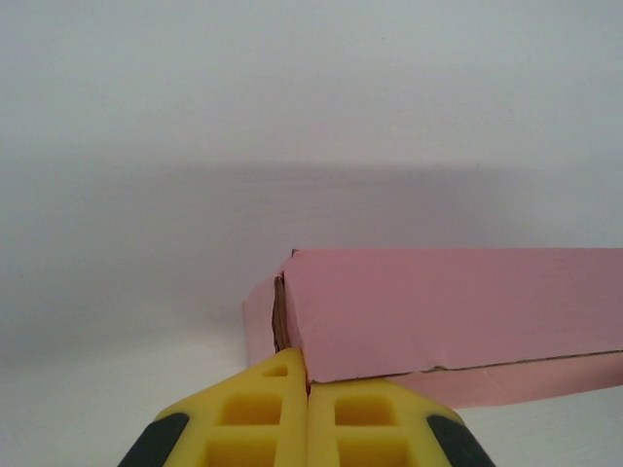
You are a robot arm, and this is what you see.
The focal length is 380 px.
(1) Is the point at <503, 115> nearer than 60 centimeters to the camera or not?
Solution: yes
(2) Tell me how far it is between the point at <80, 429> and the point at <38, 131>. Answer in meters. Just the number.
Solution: 0.136
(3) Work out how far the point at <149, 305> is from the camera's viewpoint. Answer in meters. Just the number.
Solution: 0.178
